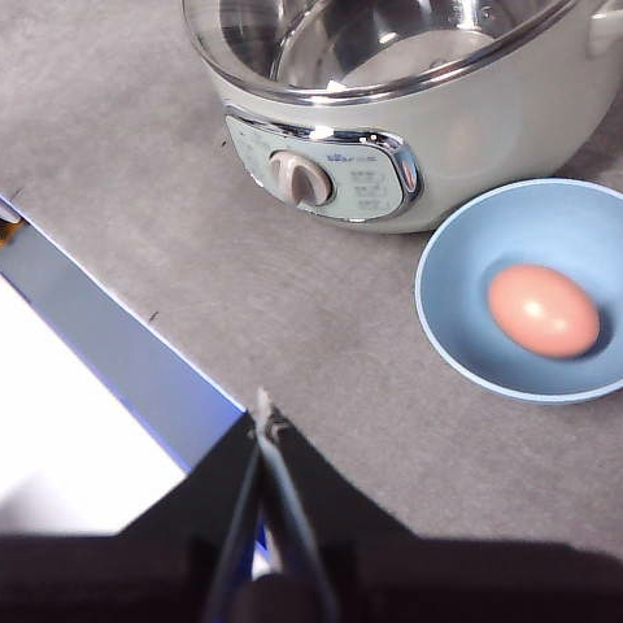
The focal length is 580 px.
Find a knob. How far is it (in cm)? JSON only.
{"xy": [303, 182], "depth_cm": 32.4}
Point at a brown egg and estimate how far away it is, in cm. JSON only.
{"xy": [540, 305], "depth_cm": 30.1}
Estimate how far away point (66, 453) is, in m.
0.409
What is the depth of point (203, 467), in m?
0.100
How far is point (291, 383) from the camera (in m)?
0.372
